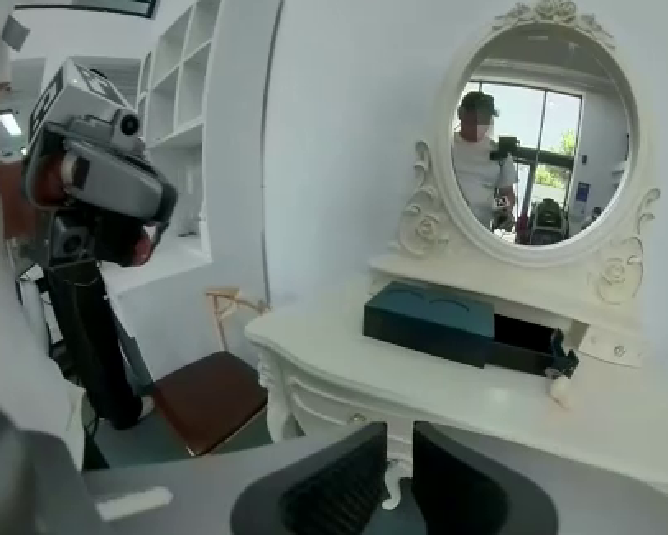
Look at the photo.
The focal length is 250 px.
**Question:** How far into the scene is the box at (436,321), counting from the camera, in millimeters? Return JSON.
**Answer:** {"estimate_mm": 421}

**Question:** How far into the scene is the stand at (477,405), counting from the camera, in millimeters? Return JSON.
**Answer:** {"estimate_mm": 307}

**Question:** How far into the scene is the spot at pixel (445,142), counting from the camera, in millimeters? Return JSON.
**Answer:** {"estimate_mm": 597}

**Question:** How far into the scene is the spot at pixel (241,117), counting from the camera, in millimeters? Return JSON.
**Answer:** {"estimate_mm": 1002}

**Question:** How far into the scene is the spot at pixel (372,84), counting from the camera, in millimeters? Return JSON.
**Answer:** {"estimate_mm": 734}

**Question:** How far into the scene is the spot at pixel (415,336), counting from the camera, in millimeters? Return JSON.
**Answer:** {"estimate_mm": 450}

